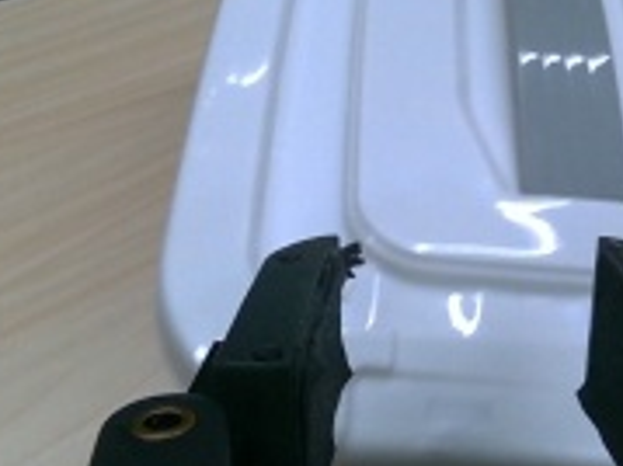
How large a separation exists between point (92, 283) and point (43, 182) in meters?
0.06

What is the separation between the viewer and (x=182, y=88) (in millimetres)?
381

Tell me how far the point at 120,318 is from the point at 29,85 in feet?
0.48

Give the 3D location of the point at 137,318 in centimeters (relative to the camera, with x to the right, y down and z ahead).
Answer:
(-6.5, 3.3, 29.8)

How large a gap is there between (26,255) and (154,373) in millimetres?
79

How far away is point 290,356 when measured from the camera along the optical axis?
78mm

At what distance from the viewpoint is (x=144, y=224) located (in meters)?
0.33

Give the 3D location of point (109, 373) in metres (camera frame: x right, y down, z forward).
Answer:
(-0.072, 0.052, 0.284)

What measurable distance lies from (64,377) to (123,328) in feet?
0.09

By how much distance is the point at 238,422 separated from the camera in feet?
0.26

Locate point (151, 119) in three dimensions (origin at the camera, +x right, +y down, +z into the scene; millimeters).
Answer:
(-73, -52, 367)

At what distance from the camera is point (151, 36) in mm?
407

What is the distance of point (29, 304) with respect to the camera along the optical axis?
30.4cm

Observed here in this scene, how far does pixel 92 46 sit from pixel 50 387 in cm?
19.2

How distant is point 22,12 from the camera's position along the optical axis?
420mm

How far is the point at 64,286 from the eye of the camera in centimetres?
30.9

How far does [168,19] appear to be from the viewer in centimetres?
41.6
